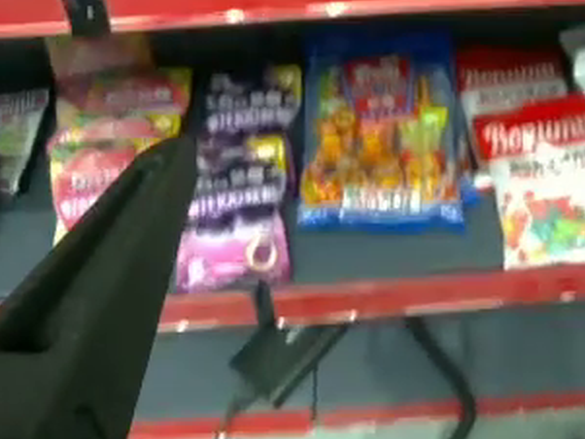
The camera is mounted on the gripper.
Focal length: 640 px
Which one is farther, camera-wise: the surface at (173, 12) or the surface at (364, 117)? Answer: The surface at (364, 117)
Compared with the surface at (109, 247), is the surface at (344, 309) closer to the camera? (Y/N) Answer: N
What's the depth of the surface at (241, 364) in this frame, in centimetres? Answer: 97.5 cm
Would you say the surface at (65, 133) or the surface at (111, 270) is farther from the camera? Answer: The surface at (65, 133)
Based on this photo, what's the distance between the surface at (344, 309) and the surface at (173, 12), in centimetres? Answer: 41.7 cm
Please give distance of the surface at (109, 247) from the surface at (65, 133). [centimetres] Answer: 66.1 cm
